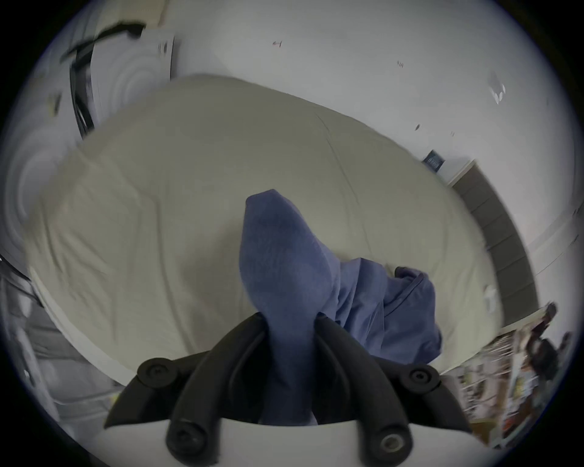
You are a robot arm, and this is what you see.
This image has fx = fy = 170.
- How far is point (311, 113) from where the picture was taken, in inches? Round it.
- The depth is 24 in.
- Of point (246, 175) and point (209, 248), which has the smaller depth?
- Point (209, 248), by the look of it.
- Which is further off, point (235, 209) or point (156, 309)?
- I'd go with point (235, 209).
